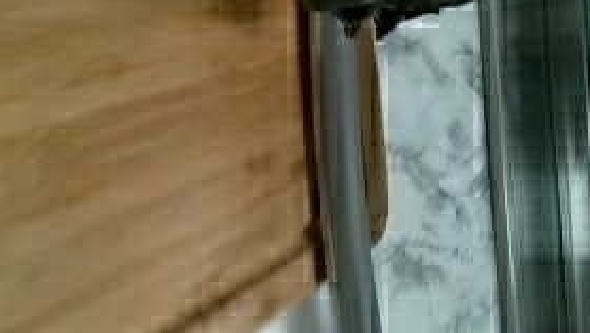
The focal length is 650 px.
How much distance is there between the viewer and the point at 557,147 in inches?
14.60

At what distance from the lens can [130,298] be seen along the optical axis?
18.3 centimetres

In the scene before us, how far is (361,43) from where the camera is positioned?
0.866 feet

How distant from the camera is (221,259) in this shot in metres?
0.209

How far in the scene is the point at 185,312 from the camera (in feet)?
0.647

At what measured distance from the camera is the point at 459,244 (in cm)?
35.8

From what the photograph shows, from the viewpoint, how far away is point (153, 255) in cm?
19.0

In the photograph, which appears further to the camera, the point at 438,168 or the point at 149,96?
the point at 438,168

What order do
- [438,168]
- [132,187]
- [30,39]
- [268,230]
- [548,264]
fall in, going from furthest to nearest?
[548,264], [438,168], [268,230], [132,187], [30,39]

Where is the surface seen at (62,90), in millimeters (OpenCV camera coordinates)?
(-61, -20, 169)

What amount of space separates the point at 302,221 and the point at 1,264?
0.110 m

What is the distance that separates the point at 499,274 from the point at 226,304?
22.8 centimetres

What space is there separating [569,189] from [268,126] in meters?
0.215

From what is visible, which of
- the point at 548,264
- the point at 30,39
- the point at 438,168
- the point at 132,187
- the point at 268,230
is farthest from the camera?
the point at 548,264

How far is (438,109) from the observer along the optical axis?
13.75 inches

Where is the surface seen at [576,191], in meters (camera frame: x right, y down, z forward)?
(0.152, 0.014, 0.368)

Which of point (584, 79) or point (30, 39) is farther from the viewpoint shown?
point (584, 79)

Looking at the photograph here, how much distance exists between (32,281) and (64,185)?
2.5 centimetres

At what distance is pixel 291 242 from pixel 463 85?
0.181m

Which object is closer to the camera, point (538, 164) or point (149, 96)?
point (149, 96)

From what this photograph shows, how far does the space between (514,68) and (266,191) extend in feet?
0.715

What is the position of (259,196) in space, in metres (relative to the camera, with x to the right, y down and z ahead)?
(-0.012, 0.010, 0.222)

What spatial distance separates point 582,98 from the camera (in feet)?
1.188
